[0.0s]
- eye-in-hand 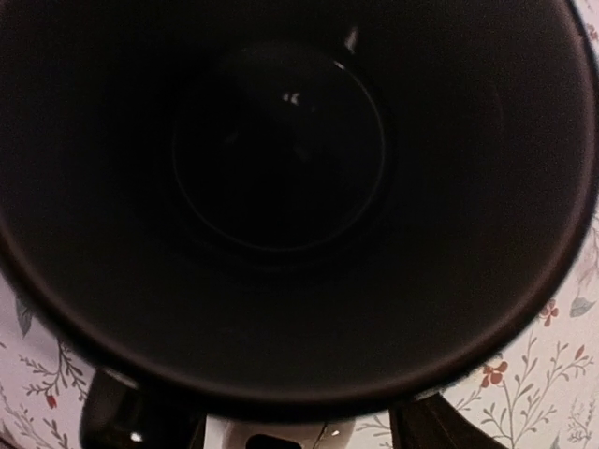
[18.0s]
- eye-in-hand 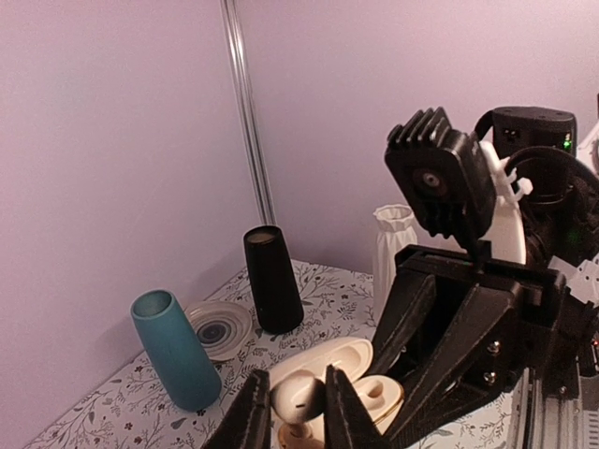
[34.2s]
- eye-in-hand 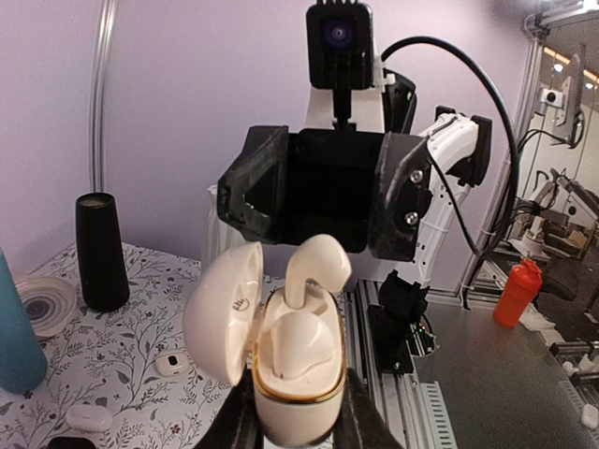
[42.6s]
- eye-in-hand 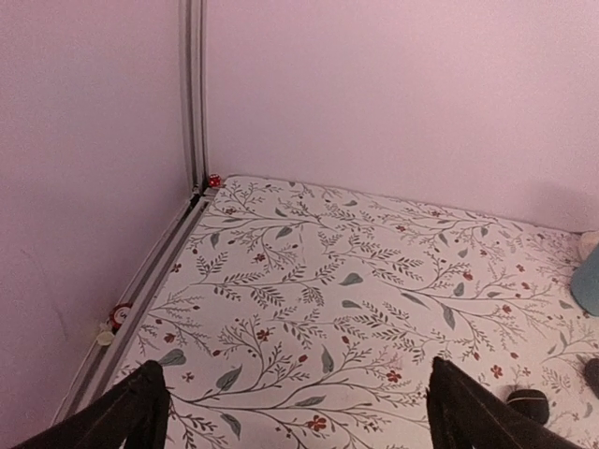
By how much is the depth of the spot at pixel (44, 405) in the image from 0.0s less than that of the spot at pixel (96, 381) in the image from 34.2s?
27.4 centimetres.
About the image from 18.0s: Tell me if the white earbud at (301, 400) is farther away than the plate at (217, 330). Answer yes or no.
No.
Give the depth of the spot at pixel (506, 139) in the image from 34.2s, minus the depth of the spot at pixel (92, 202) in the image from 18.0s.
11.3 centimetres.
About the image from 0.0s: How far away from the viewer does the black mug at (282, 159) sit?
Approx. 10.5 centimetres.
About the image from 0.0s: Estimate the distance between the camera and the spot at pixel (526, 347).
Approx. 12.7 centimetres.
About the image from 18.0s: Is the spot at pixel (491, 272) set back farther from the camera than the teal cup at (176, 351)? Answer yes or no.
No.
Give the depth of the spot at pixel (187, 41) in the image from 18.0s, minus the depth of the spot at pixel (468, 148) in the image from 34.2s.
22.2 centimetres.
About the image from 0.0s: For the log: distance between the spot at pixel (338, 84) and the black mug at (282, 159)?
Approx. 3.4 centimetres.
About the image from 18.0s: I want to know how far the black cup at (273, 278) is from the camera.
Approx. 57.7 centimetres.
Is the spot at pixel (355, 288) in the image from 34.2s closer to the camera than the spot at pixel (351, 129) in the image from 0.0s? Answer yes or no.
No.
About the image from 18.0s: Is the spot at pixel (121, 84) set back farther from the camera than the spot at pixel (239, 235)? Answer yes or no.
No.
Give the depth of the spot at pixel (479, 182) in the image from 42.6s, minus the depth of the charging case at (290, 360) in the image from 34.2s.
43.6 centimetres.
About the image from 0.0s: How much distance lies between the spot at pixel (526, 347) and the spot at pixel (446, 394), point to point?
Approx. 5.3 centimetres.
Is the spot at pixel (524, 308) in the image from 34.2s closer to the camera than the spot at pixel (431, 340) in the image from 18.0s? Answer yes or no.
No.
